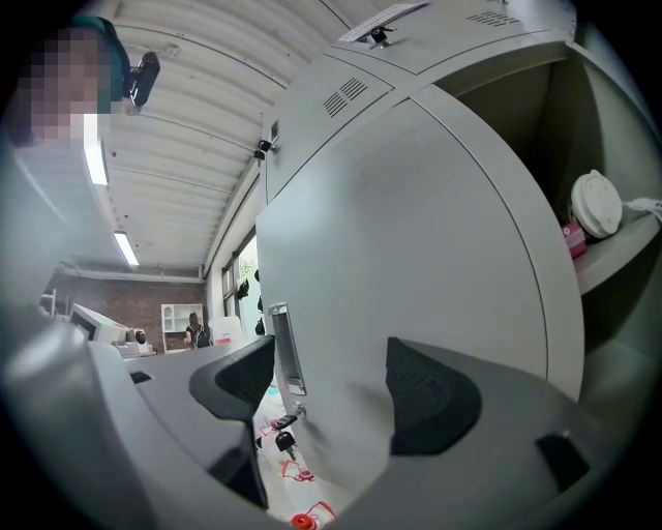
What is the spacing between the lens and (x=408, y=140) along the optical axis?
0.10 m

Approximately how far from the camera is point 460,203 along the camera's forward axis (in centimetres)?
8.1

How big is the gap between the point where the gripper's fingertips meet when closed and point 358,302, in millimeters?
36

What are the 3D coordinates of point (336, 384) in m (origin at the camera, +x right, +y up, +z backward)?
(0.005, -0.108, -0.116)

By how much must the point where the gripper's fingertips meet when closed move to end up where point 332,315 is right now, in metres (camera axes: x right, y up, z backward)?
(0.008, 0.009, -0.017)

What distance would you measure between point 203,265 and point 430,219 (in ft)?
16.07

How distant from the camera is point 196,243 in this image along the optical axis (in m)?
2.59

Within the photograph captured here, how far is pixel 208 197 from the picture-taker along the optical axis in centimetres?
172.9

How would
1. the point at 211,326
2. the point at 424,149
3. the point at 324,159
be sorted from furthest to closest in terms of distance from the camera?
the point at 211,326, the point at 324,159, the point at 424,149

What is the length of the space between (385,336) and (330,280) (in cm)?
6.1

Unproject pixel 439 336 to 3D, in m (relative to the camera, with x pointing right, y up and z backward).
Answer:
(0.067, -0.047, -0.080)

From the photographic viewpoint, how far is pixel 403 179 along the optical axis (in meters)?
0.10

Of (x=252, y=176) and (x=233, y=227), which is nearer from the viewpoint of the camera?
(x=252, y=176)

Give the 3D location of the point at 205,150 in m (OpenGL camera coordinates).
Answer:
(-1.316, 1.159, -1.149)

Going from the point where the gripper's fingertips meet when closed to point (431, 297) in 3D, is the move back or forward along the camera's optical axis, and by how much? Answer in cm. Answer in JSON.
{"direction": "back", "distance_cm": 2.0}

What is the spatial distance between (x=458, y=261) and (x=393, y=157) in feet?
0.29

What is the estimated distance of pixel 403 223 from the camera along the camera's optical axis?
9.9 centimetres

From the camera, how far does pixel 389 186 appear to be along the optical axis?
10.5 centimetres

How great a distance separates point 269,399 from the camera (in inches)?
49.24

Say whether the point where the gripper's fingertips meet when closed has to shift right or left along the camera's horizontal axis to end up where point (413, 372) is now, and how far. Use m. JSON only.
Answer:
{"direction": "right", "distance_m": 0.045}

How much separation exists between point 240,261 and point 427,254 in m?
3.07

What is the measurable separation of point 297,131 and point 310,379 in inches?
14.87

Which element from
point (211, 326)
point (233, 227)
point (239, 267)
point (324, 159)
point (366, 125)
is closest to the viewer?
point (366, 125)

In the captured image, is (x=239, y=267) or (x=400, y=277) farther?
(x=239, y=267)

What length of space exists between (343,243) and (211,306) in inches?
158.78

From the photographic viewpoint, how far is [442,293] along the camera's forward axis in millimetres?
83
